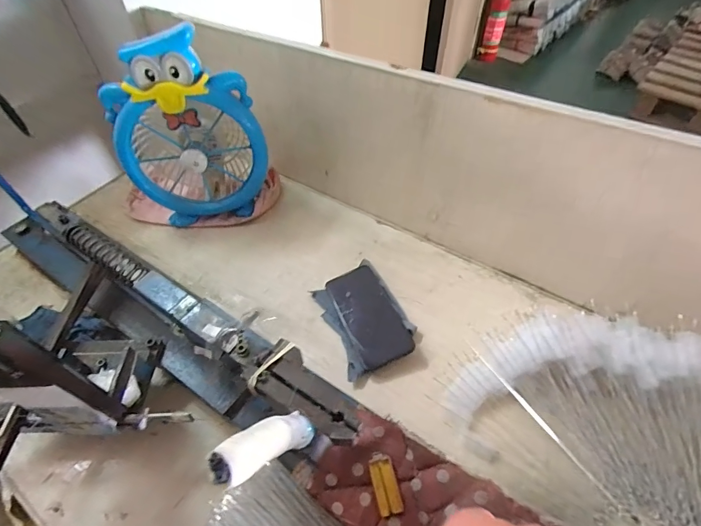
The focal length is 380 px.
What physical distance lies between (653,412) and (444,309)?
0.890 feet

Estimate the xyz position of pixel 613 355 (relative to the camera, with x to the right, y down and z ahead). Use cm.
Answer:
(32.6, 11.4, 47.4)

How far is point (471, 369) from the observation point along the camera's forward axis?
0.494 meters

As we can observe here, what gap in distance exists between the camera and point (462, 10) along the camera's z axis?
2.140m

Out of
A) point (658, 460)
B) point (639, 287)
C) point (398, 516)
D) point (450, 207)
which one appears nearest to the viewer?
point (398, 516)

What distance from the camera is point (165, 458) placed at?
0.464 meters

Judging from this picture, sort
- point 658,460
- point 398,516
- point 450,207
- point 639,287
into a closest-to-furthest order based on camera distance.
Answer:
point 398,516
point 658,460
point 639,287
point 450,207

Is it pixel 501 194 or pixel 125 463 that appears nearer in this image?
pixel 125 463

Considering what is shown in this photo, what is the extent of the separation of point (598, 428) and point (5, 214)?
129.8 cm

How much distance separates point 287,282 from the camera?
2.022 feet

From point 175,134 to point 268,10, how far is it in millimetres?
828

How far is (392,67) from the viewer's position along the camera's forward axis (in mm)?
505

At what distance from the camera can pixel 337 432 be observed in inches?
12.60

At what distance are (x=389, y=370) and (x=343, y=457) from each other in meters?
0.151

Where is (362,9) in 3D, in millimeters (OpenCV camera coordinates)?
(49, -1022, 1543)

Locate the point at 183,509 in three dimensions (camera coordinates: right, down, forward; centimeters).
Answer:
(-19.0, 27.9, 43.4)

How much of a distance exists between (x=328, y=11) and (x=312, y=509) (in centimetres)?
160.6

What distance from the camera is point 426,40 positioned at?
2.021 meters

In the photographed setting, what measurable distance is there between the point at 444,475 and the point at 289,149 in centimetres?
59.3

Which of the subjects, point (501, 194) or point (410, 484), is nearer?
point (410, 484)

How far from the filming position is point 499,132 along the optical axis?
0.491m

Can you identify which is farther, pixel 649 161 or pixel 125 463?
pixel 125 463

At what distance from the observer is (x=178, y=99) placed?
1.774ft
